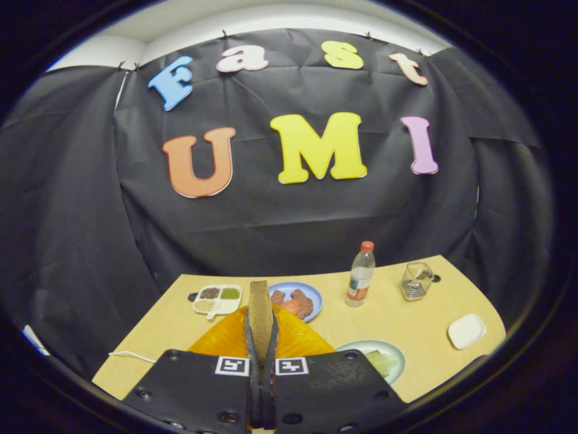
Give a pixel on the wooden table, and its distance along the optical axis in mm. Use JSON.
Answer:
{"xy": [398, 320], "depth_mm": 411}

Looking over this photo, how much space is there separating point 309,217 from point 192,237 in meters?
0.513

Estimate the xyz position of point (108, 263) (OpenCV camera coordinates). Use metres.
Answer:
(-0.760, 0.230, 0.529)

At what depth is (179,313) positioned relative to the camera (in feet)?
1.587

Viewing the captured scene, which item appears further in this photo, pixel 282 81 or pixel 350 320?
pixel 282 81

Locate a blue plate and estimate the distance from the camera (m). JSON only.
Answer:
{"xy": [312, 293], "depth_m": 0.581}

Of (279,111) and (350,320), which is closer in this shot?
(350,320)

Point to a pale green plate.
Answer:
(391, 348)

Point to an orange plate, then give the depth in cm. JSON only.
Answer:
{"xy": [226, 344], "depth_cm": 7.8}

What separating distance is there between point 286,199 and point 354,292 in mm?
469

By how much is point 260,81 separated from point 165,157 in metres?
0.567

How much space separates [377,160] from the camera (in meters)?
0.725

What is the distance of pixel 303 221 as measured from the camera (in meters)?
0.787

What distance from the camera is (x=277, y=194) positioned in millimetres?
765

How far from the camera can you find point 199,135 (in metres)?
0.682

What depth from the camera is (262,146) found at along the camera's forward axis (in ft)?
2.341

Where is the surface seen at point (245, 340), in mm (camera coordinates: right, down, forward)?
(-21, 78, 84)

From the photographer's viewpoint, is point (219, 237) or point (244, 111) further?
point (219, 237)

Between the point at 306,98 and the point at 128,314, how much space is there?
4.490 ft

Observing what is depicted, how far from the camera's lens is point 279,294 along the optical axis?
1.914 feet

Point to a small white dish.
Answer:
(466, 331)

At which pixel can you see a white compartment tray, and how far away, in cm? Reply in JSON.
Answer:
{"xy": [217, 299], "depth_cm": 55.2}

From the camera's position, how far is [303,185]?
0.761 m
